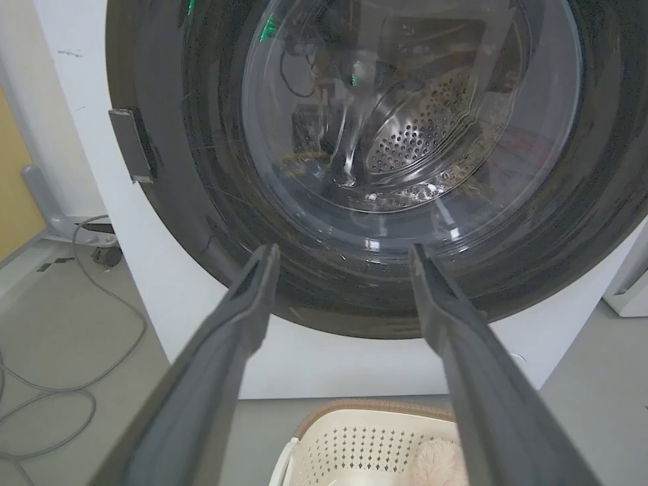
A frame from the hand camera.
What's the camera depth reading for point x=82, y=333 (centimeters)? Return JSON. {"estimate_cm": 73.9}
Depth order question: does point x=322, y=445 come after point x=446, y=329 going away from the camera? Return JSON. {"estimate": true}
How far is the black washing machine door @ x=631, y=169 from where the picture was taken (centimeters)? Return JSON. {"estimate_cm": 27.0}
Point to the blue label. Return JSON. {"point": null}
